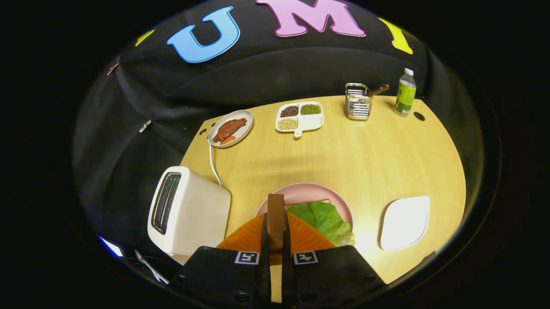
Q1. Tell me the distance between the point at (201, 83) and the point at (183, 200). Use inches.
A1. Roughly 23.3 inches.

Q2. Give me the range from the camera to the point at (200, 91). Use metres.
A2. Roughly 0.522 metres.

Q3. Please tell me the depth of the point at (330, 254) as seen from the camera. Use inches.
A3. Roughly 2.4 inches.

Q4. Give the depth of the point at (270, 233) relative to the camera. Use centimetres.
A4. Roughly 10.0 centimetres.

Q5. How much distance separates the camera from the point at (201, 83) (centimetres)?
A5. Roughly 47.9 centimetres.

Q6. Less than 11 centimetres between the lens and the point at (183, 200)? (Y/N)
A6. N.

